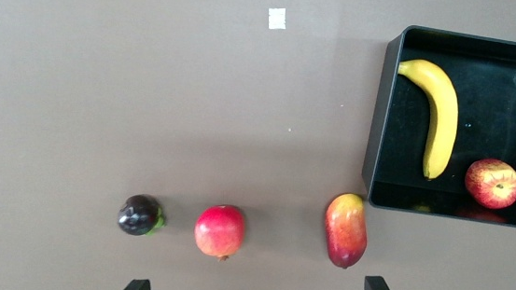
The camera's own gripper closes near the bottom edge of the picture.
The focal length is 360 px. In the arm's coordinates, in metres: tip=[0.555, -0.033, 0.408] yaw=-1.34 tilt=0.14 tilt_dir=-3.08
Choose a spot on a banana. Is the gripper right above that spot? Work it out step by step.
Banana: pixel (424, 73)
Where the gripper would land: (282, 129)
Offset right in the image: about 0.205 m
Offset up in the image: about 0.084 m
Image right, in the arm's axes = (cos(yaw), sin(yaw)) = (cos(-1.34), sin(-1.34)) = (0.229, -0.973)
Image up, in the arm's axes = (-sin(yaw), cos(yaw)) = (0.973, 0.229)
Move = offset right * image right + offset up * image up = 0.205 * (0.229, -0.973) + 0.084 * (0.973, 0.229) = (0.129, -0.180) m
Target = tip + move = (0.555, -0.033) + (0.129, -0.180) = (0.684, -0.213) m
Distance to move = sqrt(0.129^2 + (-0.180)^2) = 0.221 m
Lined up (within 0.02 m)? 0.221 >= 0.02, so no
